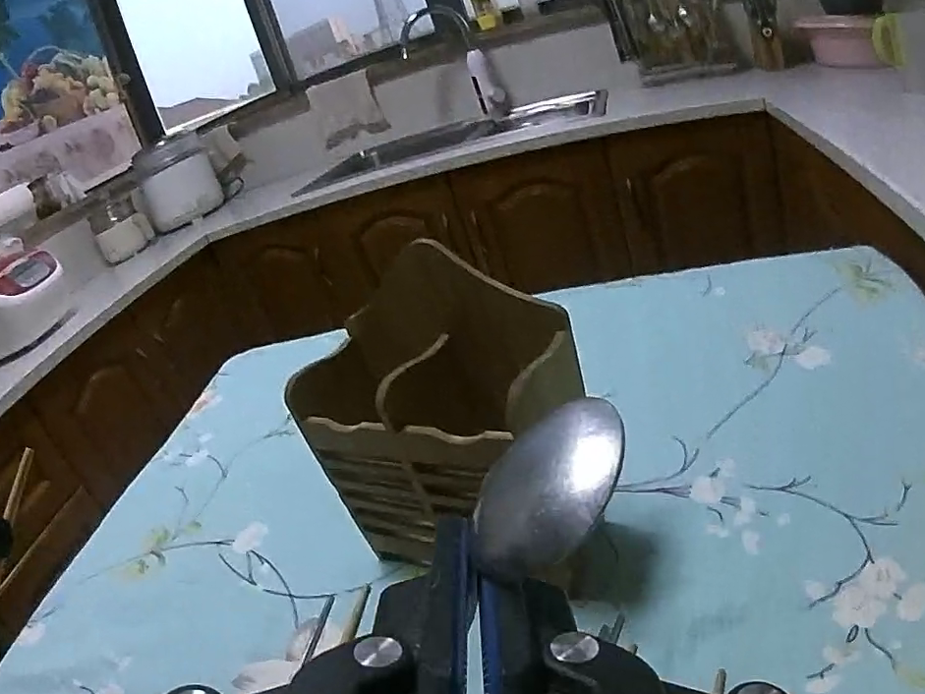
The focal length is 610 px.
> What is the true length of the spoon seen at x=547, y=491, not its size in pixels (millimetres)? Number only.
37
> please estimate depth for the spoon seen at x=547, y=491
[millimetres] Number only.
101
